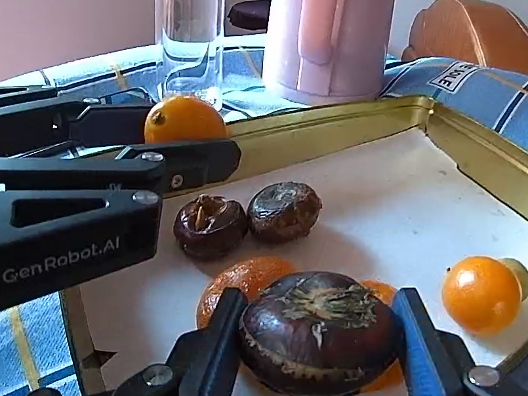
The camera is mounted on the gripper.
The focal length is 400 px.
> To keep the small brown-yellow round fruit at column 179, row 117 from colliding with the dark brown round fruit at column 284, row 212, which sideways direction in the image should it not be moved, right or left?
right
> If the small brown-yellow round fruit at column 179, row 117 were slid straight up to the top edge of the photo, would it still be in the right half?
no
